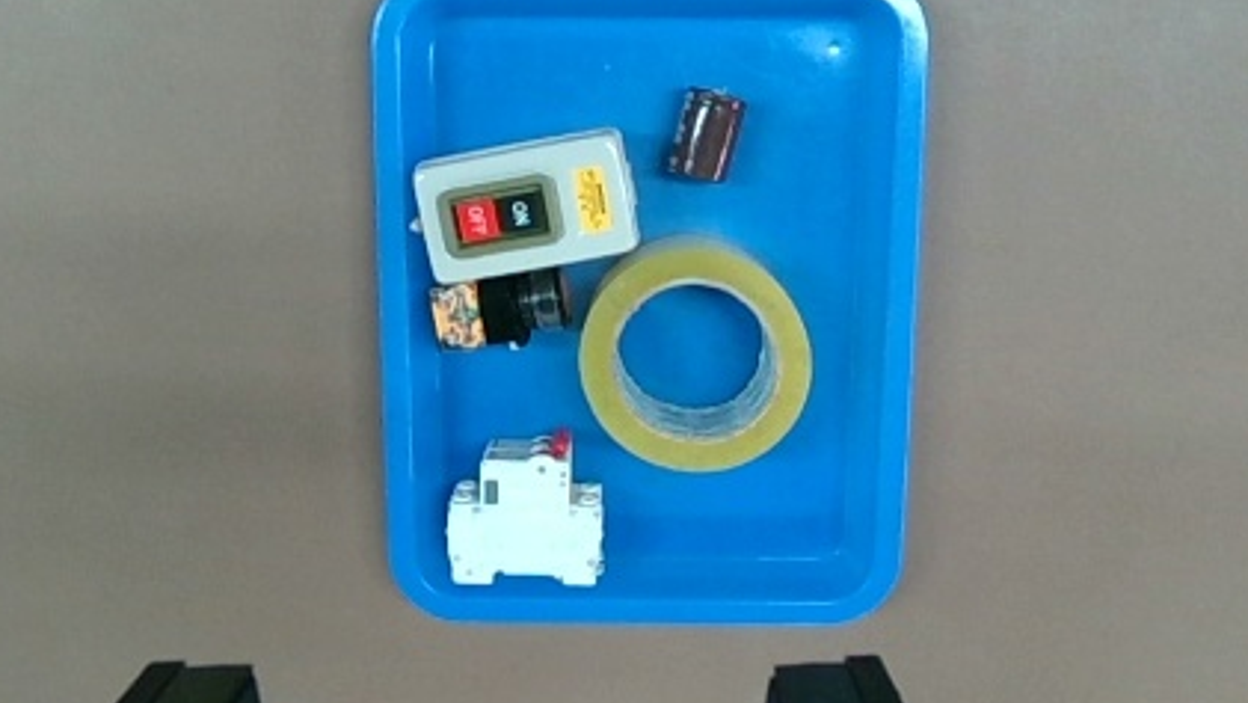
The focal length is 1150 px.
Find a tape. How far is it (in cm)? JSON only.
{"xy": [674, 437], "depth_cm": 56.2}
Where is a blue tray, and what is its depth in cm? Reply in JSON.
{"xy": [496, 54], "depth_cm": 57.4}
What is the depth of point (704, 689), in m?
0.638
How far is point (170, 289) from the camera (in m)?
0.600
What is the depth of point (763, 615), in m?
0.599
